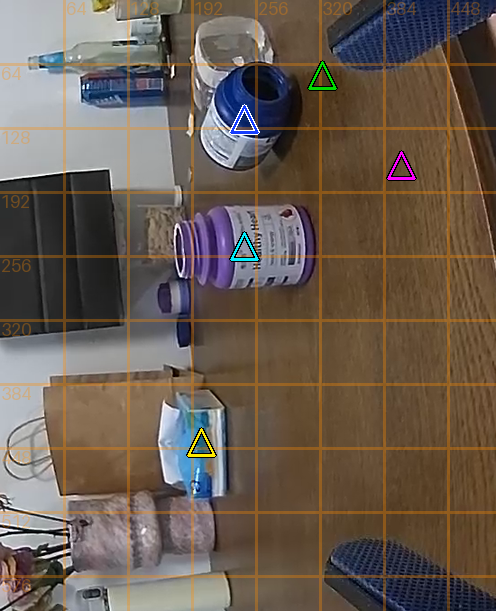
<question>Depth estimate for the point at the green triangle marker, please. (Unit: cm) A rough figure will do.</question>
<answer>37 cm.</answer>
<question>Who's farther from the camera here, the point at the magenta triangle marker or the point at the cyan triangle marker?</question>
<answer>The point at the cyan triangle marker.</answer>
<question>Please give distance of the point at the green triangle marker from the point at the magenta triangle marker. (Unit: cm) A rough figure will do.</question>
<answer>12 cm.</answer>
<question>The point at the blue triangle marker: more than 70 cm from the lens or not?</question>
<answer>No.</answer>
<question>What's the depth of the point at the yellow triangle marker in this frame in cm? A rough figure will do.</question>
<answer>74 cm.</answer>
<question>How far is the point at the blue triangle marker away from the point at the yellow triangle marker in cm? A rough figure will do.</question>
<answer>47 cm.</answer>
